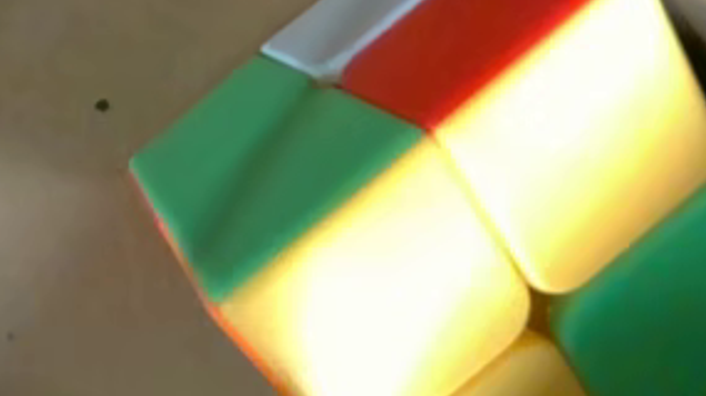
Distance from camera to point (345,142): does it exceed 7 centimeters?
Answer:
Yes
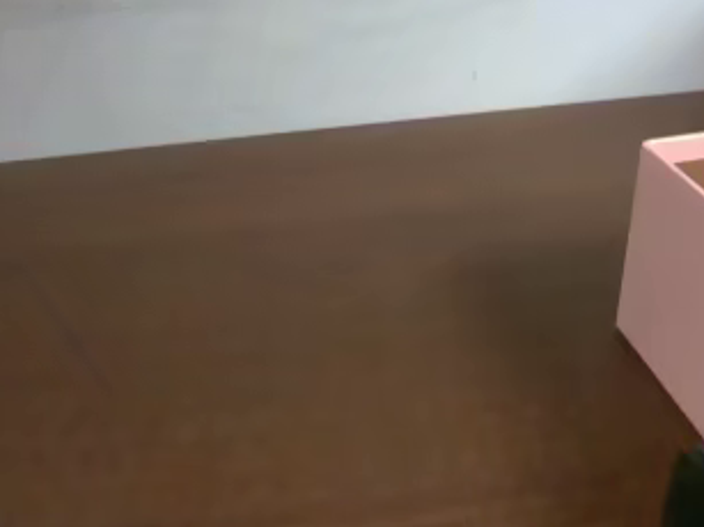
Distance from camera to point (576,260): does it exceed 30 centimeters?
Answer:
Yes
